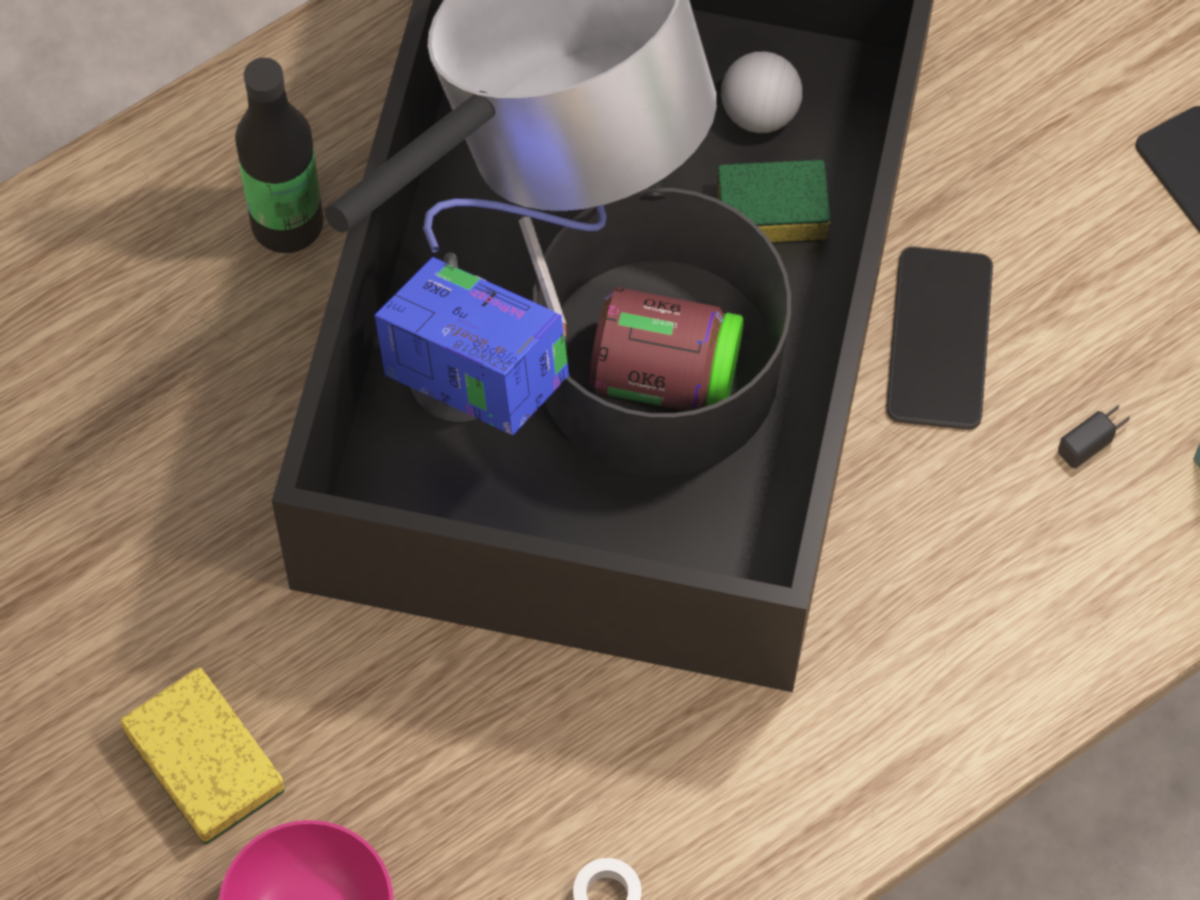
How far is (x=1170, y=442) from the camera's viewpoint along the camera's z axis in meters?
2.673

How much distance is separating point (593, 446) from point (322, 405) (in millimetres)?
240

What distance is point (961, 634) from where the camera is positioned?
102.45 inches

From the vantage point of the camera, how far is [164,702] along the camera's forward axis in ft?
8.351

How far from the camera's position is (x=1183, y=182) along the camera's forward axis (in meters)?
2.763

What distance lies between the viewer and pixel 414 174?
2.431m

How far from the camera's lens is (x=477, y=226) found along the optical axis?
9.015 ft

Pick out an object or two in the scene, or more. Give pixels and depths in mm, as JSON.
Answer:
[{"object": "sponge", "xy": [779, 197], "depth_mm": 2721}, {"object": "pencil", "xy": [540, 266], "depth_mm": 2592}]

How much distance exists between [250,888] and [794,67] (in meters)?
0.837

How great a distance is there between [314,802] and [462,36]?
602mm

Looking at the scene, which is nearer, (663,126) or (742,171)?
(663,126)

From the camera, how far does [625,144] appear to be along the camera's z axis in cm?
250.4

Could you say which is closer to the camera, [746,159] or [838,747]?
[838,747]

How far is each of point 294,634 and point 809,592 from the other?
425 mm

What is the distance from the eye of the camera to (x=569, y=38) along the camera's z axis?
2.664 m

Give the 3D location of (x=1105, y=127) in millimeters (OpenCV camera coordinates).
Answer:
(422, -269, 2794)

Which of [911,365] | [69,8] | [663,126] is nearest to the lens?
[663,126]

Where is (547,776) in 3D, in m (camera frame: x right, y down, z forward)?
(-0.040, 0.249, 2.551)
